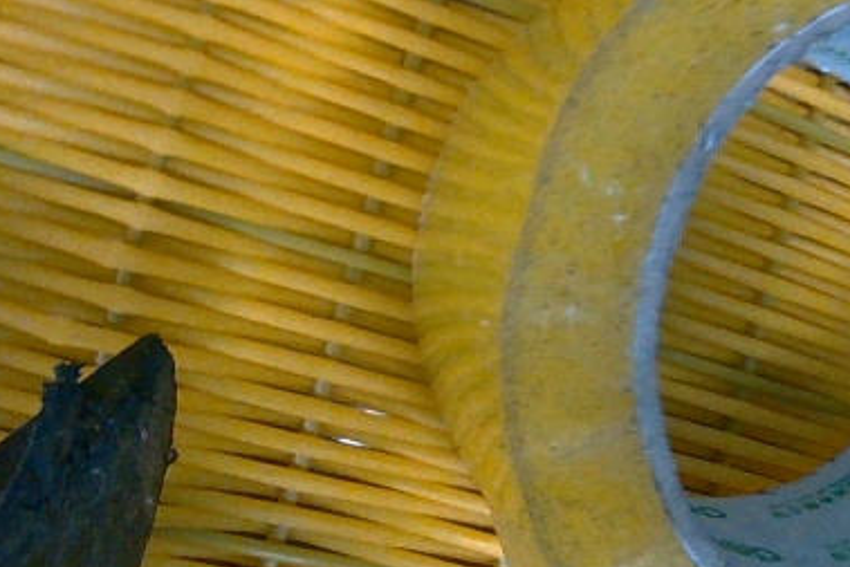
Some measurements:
Q: Distance the end effector must still advance to draw level with the basket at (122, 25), in millimetres? Return JSON.
A: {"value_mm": 42}
Q: The basket is on the left or the right of the end effector? Return JSON.
A: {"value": "left"}
